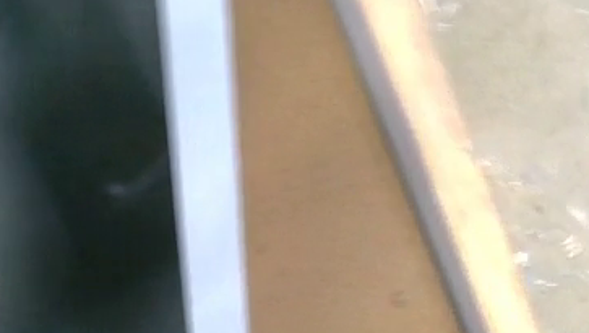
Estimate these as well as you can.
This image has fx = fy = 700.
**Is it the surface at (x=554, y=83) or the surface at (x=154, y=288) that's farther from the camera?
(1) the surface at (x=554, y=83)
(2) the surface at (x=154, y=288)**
(1) the surface at (x=554, y=83)

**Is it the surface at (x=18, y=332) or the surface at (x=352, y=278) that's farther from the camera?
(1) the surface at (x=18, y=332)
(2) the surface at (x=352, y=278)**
(2) the surface at (x=352, y=278)

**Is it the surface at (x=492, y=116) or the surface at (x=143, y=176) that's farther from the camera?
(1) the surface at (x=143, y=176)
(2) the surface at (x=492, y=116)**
(2) the surface at (x=492, y=116)

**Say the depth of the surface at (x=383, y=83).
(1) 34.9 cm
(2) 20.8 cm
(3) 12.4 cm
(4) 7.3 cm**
(2) 20.8 cm

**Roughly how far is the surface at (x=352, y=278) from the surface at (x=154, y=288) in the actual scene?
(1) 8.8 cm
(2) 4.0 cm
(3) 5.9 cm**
(3) 5.9 cm

